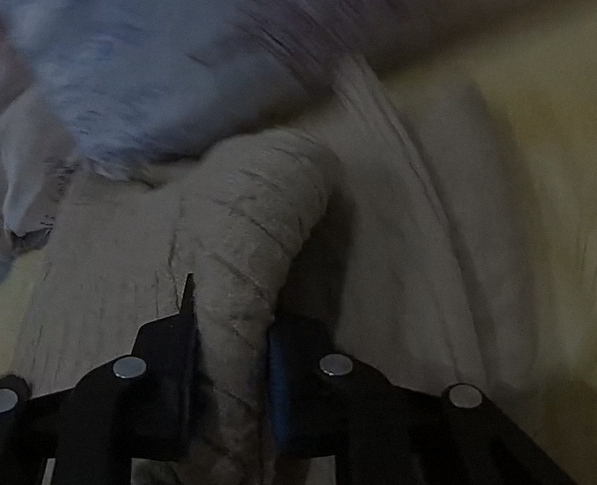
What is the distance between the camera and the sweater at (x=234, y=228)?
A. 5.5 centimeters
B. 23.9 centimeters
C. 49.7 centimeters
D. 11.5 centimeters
D. 11.5 centimeters
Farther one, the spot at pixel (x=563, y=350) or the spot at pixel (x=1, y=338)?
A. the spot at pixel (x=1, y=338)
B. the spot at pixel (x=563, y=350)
A. the spot at pixel (x=1, y=338)
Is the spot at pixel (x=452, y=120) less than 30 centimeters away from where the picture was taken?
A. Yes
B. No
A. Yes
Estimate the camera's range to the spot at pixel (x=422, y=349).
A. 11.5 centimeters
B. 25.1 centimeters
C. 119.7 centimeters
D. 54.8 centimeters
A. 11.5 centimeters
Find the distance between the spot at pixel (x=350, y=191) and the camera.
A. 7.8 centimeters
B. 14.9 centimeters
B. 14.9 centimeters
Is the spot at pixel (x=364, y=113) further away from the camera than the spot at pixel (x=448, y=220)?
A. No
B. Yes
B. Yes
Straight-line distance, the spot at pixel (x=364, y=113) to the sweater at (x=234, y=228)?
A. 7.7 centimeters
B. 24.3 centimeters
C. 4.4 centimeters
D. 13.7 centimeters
A. 7.7 centimeters
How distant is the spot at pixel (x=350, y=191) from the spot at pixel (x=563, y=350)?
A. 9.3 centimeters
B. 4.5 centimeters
A. 9.3 centimeters
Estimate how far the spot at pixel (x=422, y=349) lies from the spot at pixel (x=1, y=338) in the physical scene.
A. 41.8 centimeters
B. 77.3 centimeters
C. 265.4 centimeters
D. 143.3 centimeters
A. 41.8 centimeters
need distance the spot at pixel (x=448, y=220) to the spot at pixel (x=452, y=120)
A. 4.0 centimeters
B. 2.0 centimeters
A. 4.0 centimeters
